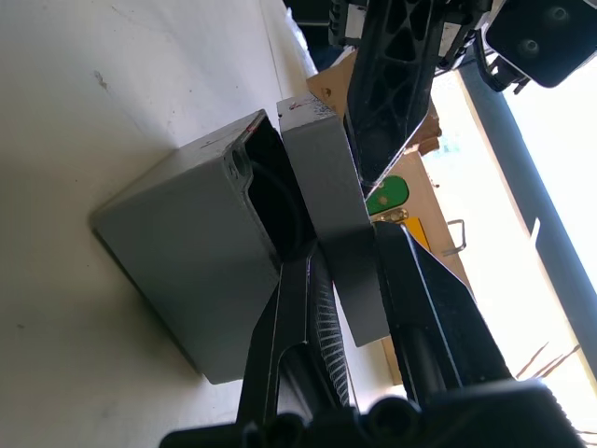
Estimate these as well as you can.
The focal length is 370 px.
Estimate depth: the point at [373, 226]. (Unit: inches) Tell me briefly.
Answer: The point at [373, 226] has a depth from the camera of 3.6 in.
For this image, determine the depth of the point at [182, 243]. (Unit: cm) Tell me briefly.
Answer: Along the camera's viewing axis, the point at [182, 243] is 9.6 cm out.
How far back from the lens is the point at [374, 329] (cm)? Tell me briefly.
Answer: Along the camera's viewing axis, the point at [374, 329] is 10.7 cm out.
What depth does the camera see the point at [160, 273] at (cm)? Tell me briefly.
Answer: Measured from the camera, the point at [160, 273] is 9.9 cm away.
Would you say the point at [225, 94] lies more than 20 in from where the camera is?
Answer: No
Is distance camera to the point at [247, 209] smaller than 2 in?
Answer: No
